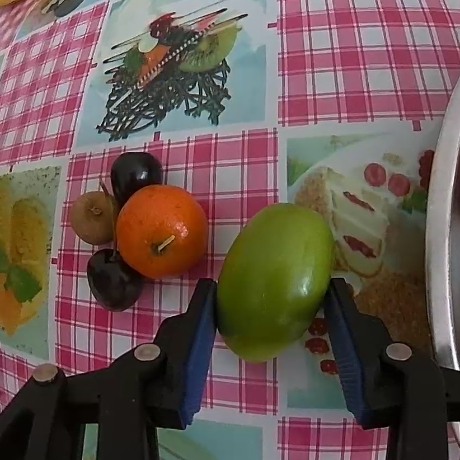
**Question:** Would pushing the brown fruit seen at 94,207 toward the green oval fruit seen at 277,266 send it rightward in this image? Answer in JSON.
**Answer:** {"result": "yes"}

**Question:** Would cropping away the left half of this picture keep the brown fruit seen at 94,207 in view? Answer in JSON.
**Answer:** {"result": "no"}

